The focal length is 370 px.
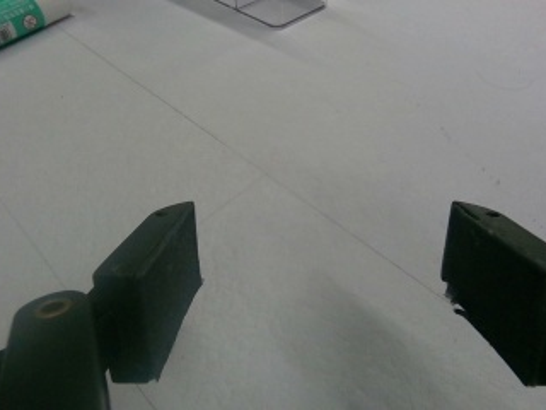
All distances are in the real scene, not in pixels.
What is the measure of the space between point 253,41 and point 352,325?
202 millimetres

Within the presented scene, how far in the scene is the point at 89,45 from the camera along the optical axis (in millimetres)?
251

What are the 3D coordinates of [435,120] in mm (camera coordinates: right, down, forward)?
(90, -47, 201)

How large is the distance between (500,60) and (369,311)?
8.18 inches

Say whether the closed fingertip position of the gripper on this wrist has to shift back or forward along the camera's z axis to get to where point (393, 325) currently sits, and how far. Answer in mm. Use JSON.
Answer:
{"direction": "forward", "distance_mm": 18}

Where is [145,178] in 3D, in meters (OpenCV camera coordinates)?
(-0.059, -0.012, 0.175)

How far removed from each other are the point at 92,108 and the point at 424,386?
0.21 metres

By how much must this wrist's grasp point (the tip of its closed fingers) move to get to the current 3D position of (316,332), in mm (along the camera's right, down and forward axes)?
(2, 36, 16)

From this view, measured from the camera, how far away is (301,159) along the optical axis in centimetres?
18.2

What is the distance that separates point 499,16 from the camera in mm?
278

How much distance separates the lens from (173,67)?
233mm

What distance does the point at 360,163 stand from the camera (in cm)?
18.0

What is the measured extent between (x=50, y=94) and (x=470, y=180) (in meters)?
0.23

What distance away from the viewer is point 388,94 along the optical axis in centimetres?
21.5

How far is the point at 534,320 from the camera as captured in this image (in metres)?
0.07

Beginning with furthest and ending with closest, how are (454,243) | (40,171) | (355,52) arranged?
(355,52) > (40,171) > (454,243)

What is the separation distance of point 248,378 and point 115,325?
2.52 inches

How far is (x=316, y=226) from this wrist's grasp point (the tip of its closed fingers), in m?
0.04

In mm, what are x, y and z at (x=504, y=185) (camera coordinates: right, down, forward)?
(110, -9, 171)

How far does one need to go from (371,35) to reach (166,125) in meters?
0.16

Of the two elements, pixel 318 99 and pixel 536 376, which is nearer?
pixel 536 376

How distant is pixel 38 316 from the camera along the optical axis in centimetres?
6.3

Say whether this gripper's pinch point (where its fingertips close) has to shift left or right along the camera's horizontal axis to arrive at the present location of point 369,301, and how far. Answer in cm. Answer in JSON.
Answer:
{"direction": "right", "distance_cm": 2.2}

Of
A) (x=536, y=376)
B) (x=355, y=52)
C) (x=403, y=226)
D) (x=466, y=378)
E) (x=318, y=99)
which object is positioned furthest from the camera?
(x=355, y=52)

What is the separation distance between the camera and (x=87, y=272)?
0.14m

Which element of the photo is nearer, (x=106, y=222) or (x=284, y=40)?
(x=106, y=222)
